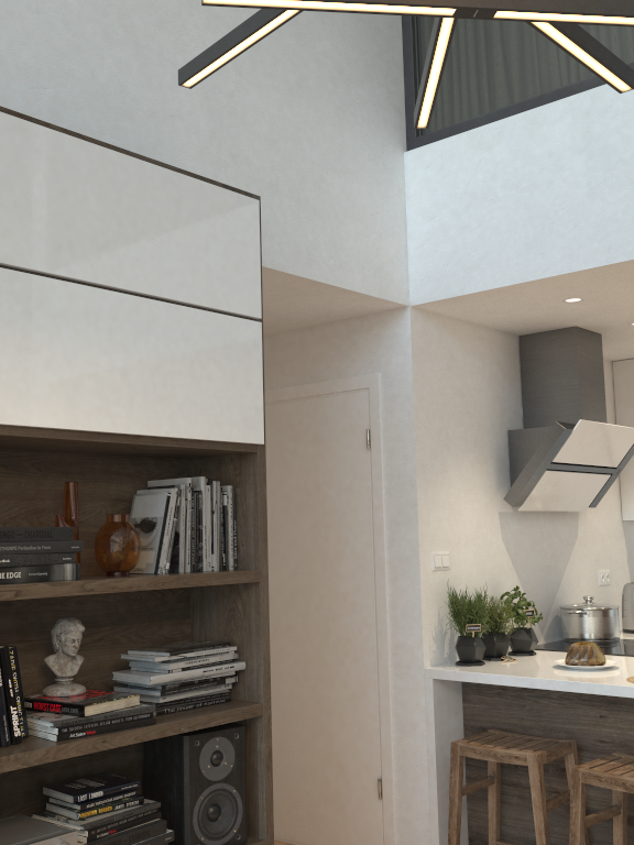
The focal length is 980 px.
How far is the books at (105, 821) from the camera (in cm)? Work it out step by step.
Edges: (33, 817), (159, 802)
True size ≈ 34.3 cm
Size in the image = √((159 − 33)² + (817 − 802)²) = 127 px
Depth = focal length × true size / size in the image = 980 × 34.3 / 127 = 264.7 cm
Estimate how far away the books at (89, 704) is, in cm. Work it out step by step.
Edges: (26, 708), (139, 697)
True size ≈ 30.7 cm
Size in the image = √((139 − 26)² + (708 − 697)²) = 114 px
Depth = focal length × true size / size in the image = 980 × 30.7 / 114 = 263.9 cm
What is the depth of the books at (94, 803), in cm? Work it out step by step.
Edges: (47, 805), (141, 797)
True size ≈ 25.9 cm
Size in the image = √((141 − 47)² + (805 − 797)²) = 94 px
Depth = focal length × true size / size in the image = 980 × 25.9 / 94 = 270.0 cm
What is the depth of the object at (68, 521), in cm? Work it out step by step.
Edges: (75, 481), (78, 563)
True size ≈ 22.7 cm
Size in the image = √((78 − 75)² + (563 − 481)²) = 82 px
Depth = focal length × true size / size in the image = 980 × 22.7 / 82 = 271.3 cm
